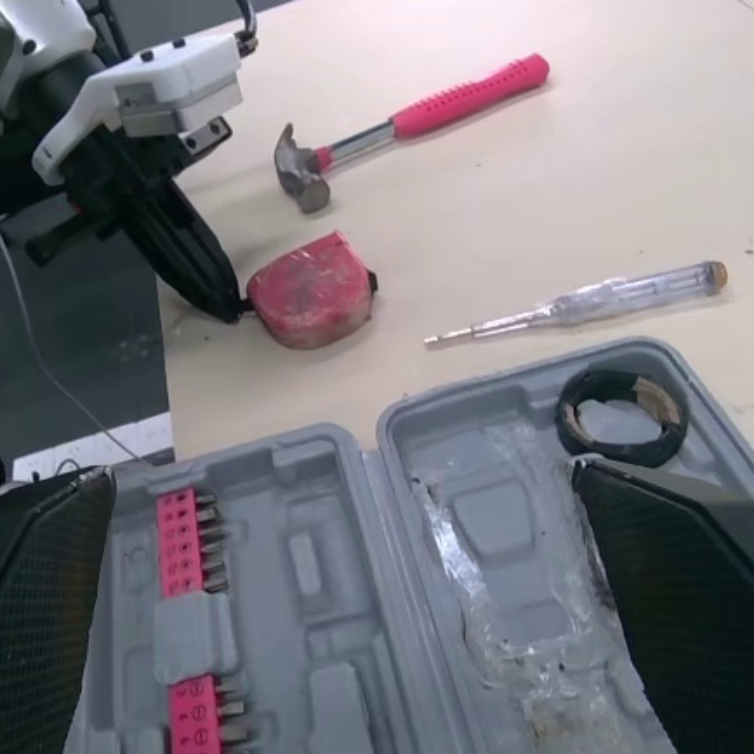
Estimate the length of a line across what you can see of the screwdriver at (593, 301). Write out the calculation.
Real size ≈ 13.4 cm
Opposite edges: (424, 339), (727, 272)
Size in pixels = √((727 - 424)² + (339 - 272)²) = 310 px
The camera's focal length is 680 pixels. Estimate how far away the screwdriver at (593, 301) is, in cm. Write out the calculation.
Distance from the camera = focal length · real size / size in pixels = 680 · 13.4 / 310 = 29.4 cm
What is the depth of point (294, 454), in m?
0.27
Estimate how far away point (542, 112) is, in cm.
41.6
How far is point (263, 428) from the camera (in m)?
0.31
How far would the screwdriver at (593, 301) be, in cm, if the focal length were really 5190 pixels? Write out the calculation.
Distance from the camera = focal length · real size / size in pixels = 5190 · 13.4 / 310 = 224.3 cm
